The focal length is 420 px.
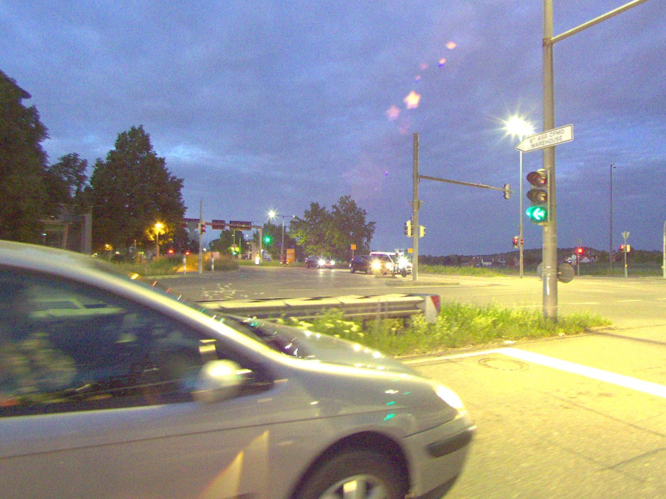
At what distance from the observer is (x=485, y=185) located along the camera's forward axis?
26524 millimetres

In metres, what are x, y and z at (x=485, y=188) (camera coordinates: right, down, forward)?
(9.69, -3.73, 26.61)

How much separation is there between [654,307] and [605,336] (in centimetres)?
751

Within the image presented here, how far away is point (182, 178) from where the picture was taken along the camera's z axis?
148 feet

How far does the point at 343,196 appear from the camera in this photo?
71.1m

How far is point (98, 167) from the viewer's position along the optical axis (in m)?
40.5

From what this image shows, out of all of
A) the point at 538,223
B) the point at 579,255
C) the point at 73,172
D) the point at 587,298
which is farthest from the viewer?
the point at 579,255

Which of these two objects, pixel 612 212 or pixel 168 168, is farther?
pixel 612 212

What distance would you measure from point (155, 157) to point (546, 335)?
40561 millimetres

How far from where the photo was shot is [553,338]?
7.76 m

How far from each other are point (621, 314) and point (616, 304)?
10.7 feet

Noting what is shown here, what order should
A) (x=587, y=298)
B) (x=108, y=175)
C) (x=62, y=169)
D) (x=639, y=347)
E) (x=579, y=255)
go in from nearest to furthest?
(x=639, y=347) → (x=587, y=298) → (x=62, y=169) → (x=108, y=175) → (x=579, y=255)

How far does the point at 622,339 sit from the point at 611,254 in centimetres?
4872

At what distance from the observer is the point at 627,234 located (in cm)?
3742

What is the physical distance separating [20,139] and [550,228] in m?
30.1

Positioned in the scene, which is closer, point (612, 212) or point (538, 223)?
point (538, 223)

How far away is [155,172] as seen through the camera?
4073 cm

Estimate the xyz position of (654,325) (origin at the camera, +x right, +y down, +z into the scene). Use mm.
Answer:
(7518, 1708, 9632)

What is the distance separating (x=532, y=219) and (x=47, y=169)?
30.4m

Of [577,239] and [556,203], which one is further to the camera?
[577,239]

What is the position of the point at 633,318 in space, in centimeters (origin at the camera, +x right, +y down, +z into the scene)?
(790, 173, 1082)

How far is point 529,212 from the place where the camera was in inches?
365

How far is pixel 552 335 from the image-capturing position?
812 centimetres
